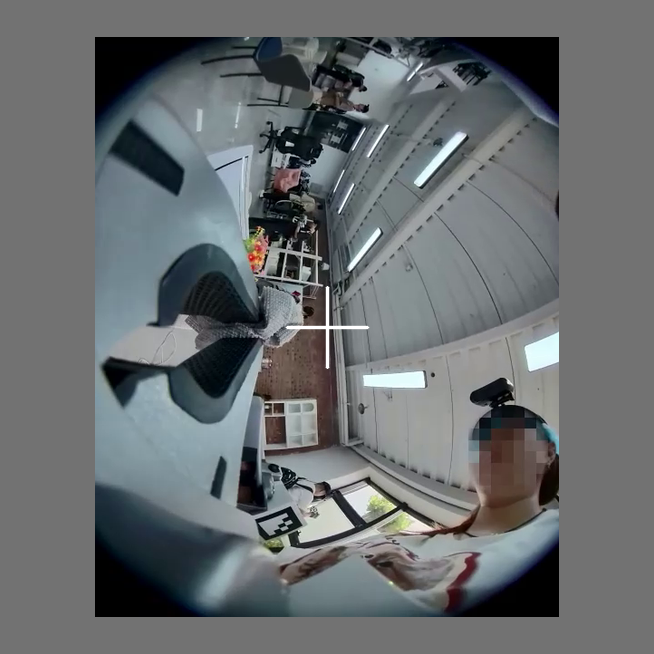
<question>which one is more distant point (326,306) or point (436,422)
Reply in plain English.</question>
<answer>Of point (326,306) and point (436,422), the one with the larger depth is point (326,306).</answer>
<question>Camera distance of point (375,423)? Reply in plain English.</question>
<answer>In camera coordinates, point (375,423) has a depth of 2.4 meters.</answer>
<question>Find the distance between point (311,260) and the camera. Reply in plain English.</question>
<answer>Point (311,260) appears at a camera distance of 4.1 meters.</answer>
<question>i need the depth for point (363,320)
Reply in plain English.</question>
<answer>The depth of point (363,320) is 3.2 meters.</answer>
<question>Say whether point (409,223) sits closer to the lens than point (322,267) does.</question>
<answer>yes</answer>
